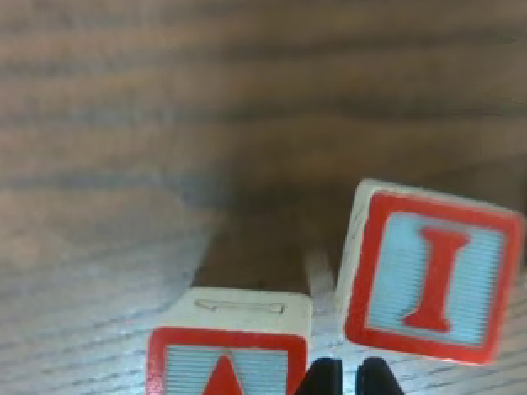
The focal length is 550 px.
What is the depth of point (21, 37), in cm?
12.4
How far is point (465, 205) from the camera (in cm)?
10.1
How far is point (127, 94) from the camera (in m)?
0.126
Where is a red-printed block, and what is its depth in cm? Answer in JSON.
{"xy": [433, 242], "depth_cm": 10.1}
